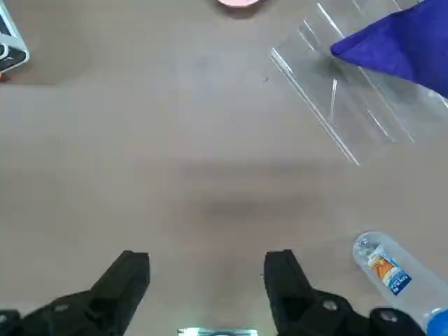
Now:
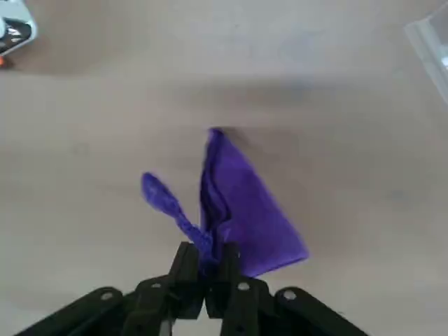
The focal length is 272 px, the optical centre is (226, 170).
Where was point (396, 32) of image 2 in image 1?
[263, 54]
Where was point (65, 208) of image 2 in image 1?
[38, 191]
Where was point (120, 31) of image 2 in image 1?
[88, 56]
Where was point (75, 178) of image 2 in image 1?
[48, 165]
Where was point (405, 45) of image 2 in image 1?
[270, 62]
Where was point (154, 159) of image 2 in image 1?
[110, 146]
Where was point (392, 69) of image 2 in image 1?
[265, 77]
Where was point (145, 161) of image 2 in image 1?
[104, 147]
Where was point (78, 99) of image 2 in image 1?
[55, 103]
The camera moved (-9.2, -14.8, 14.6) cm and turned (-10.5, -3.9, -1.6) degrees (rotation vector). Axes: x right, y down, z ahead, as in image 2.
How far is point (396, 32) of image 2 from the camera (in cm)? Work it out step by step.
Same point in image 1: (263, 54)
Lens distortion: small
Without the rotation = (263, 54) rotated by (10.5, 3.9, 1.6) degrees = (291, -11)
Shift in x = 291 - 396 = -105 px
Pixels from centre = 291 - 226 = 65 px
Depth = (focal length * move right - pixels from centre * move ahead) / shift = (272 * (-9.2) - 65 * 14.6) / (-105) = (-2502.4 - 949) / (-105) = -3451.4 / (-105) = 32.9 cm
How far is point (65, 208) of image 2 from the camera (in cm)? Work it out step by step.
Same point in image 1: (38, 191)
Lens distortion: small
Without the rotation = (38, 191) rotated by (10.5, 3.9, 1.6) degrees = (64, 136)
Shift in y = 136 - 208 = -72 px
Pixels from centre = 136 - 170 = -34 px
Depth = (focal length * move down - pixels from centre * move ahead) / shift = (272 * (-14.8) - (-34) * 14.6) / (-72) = (-4025.6 - (-496.4)) / (-72) = -3529.2 / (-72) = 49.0 cm
